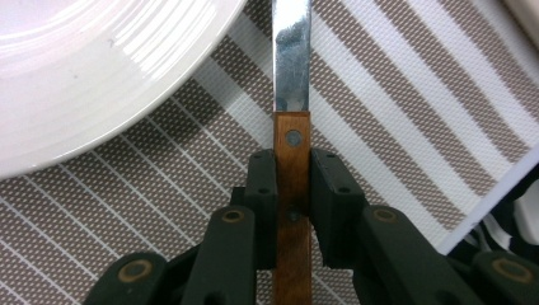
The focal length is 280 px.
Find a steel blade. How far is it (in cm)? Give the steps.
Location: (291, 56)
Edges: (273, 55), (309, 55)
Span in pixels = 309 - 273 = 36 px
True span: about 1.2 cm
Depth = focal length * true span / span in pixels = 280 * 1.2 / 36 = 9.3 cm
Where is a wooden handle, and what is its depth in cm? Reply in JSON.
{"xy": [293, 136], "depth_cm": 9.3}
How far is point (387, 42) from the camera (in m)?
0.123
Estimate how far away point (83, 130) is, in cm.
8.6
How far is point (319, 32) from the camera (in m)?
0.119
